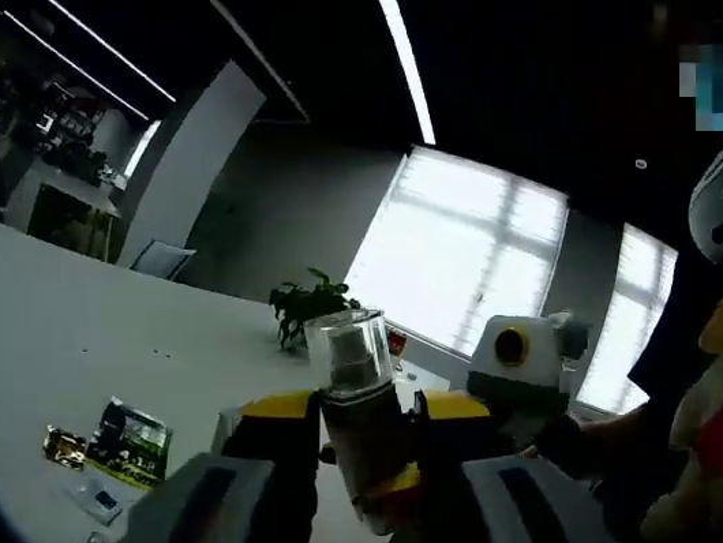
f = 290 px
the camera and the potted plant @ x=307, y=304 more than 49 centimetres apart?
Yes.
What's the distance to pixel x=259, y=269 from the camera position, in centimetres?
The depth is 310.6 centimetres.
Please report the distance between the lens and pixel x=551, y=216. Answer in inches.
The depth is 91.2 inches.
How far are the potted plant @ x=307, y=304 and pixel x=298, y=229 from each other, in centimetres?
I get 212.5 centimetres.
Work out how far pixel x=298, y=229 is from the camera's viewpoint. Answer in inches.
Close to 121.0 inches.
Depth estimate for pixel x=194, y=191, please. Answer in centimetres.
Around 263.4 centimetres.
